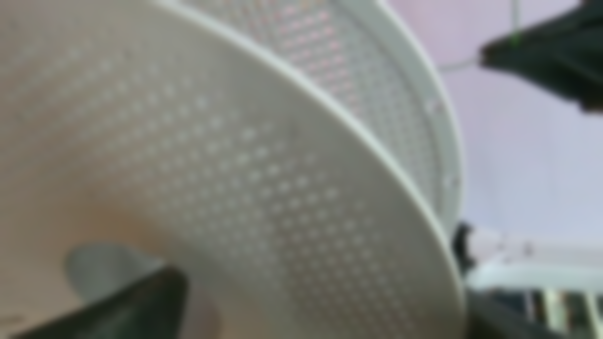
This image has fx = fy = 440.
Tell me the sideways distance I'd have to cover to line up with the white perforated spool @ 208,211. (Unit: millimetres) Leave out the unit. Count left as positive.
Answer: 23
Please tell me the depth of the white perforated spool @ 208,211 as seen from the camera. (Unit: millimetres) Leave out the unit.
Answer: 104
